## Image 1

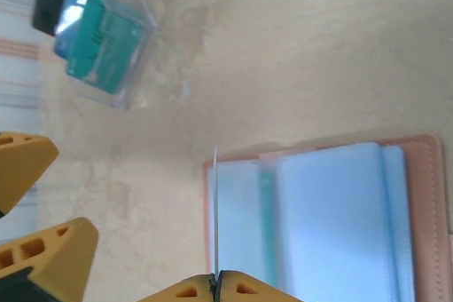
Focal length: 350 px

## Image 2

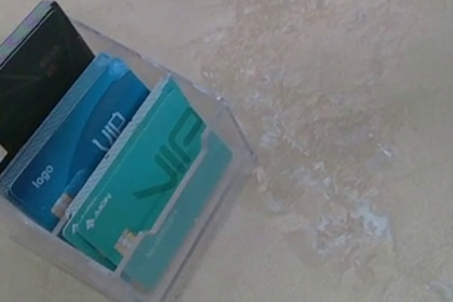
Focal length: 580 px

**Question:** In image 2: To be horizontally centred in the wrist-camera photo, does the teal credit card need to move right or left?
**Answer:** right

